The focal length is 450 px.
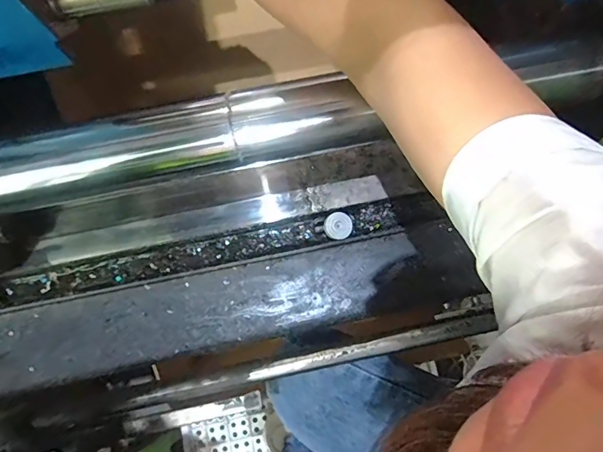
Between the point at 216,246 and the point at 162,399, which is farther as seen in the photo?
the point at 216,246

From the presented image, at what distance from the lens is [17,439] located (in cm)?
38.4

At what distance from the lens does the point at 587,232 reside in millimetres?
181

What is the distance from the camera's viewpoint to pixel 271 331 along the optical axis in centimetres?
49.2

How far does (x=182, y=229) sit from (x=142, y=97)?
419 mm

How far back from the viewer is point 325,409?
1.555ft

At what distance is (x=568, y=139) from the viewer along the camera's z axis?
22.1 cm

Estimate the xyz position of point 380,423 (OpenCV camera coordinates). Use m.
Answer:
(0.084, 0.209, 0.472)

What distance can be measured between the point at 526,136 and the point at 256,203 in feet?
1.068

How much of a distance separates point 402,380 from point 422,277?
120mm

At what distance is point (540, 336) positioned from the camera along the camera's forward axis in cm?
19.1

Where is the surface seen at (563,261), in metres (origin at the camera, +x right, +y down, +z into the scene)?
(0.112, 0.015, 0.185)

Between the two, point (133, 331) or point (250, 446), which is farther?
point (250, 446)

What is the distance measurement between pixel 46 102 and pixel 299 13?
1.404 feet

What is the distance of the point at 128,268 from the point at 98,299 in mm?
44

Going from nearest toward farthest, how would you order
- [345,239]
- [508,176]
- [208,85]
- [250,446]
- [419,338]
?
[508,176] < [419,338] < [345,239] < [208,85] < [250,446]

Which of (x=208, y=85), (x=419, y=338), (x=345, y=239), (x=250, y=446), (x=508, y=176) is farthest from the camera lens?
(x=250, y=446)

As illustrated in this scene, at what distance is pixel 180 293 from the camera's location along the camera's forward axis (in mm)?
504

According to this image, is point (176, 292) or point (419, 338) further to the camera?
point (176, 292)

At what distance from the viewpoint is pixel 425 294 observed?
0.480 meters

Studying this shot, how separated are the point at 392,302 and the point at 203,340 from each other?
207mm

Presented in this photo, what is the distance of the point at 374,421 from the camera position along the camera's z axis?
1.550 feet

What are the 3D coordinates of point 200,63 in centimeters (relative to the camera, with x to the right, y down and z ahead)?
(-17.7, -28.6, 81.0)
